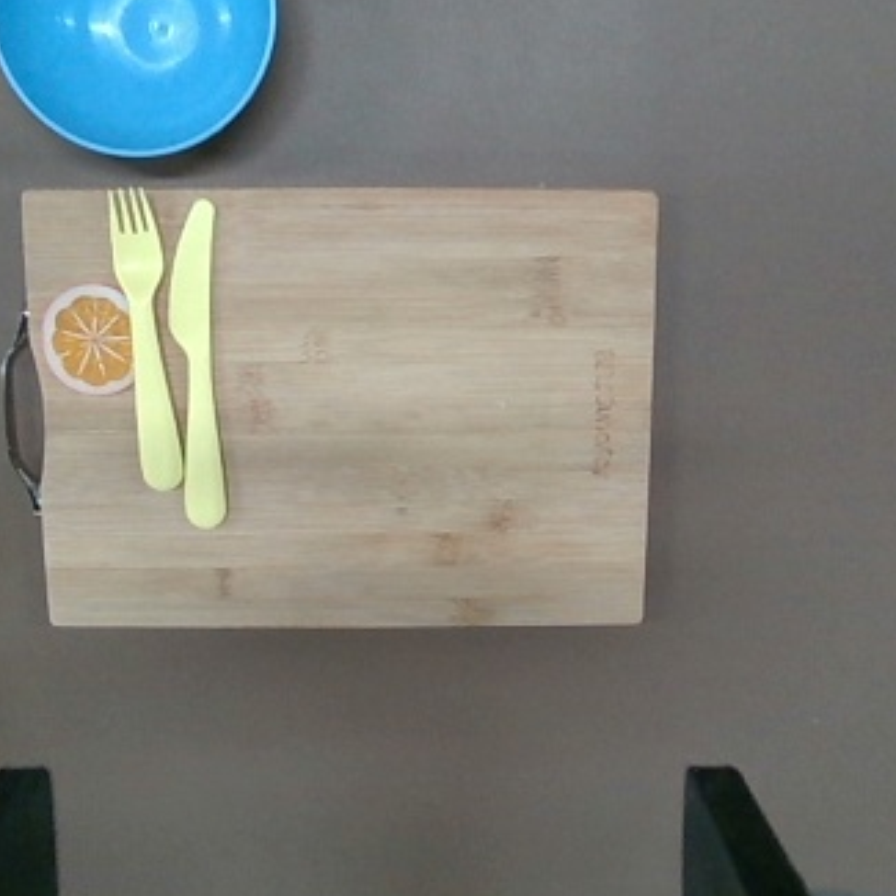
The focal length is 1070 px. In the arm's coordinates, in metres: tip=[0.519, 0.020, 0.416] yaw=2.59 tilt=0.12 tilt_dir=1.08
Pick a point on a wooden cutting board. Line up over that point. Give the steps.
Wooden cutting board: at (434, 354)
Where the gripper would land: (413, 348)
Offset right in the picture ~ 0.011 m
Offset up in the picture ~ -0.004 m
Picture right, in the arm's axes = (cos(yaw), sin(yaw)) = (cos(2.59), sin(2.59)) = (-0.852, 0.524)
Picture up, in the arm's axes = (-sin(yaw), cos(yaw)) = (-0.524, -0.852)
Move = offset right * picture right + offset up * picture up = 0.011 * (-0.852, 0.524) + (-0.004) * (-0.524, -0.852) = (-0.007, 0.009) m
Target = tip + move = (0.519, 0.020) + (-0.007, 0.009) = (0.512, 0.029) m
Distance to move = sqrt((-0.007)**2 + 0.009**2) = 0.011 m
Lined up before the move (within 0.02 m)? 0.011 < 0.02, so yes
